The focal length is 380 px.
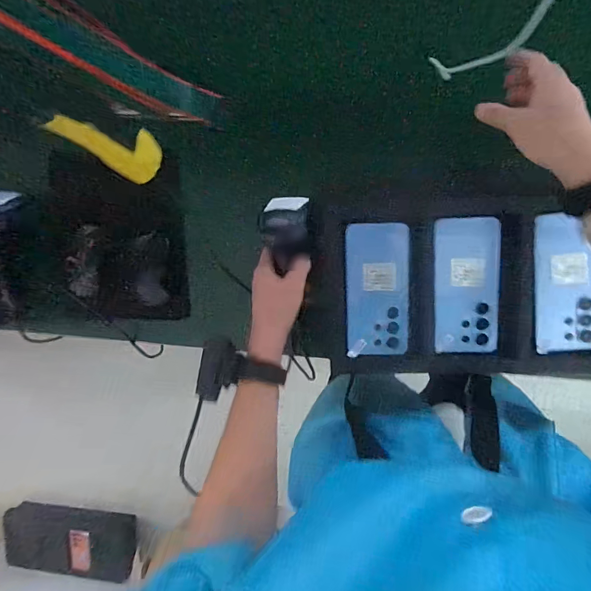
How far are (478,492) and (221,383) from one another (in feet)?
0.896

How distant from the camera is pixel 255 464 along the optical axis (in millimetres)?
401

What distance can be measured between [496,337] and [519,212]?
15.7 centimetres

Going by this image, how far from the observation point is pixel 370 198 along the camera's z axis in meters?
0.461

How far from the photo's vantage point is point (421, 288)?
46.3 cm

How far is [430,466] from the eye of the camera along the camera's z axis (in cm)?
35.3

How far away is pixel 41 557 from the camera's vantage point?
1.450 metres

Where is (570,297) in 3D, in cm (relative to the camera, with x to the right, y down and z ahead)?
(33.7, 0.2, 42.9)

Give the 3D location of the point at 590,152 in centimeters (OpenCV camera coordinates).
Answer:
(24.4, -11.9, 28.4)

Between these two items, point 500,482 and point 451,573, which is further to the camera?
point 500,482

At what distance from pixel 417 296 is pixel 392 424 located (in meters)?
0.163

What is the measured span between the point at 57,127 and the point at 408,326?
39.6 cm

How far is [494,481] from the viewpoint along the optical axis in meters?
0.318

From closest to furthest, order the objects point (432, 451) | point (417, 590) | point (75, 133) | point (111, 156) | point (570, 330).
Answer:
point (417, 590), point (75, 133), point (111, 156), point (432, 451), point (570, 330)

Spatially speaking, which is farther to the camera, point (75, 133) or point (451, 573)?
point (75, 133)

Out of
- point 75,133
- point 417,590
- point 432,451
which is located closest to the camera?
point 417,590

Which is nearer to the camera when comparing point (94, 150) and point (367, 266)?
point (94, 150)

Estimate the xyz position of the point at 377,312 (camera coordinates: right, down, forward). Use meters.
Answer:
(0.108, 0.020, 0.480)

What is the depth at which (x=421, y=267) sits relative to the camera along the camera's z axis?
45.9cm

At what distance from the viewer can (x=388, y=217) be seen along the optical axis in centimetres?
45.8

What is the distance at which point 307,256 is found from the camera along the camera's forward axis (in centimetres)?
47.2

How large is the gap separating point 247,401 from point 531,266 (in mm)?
368
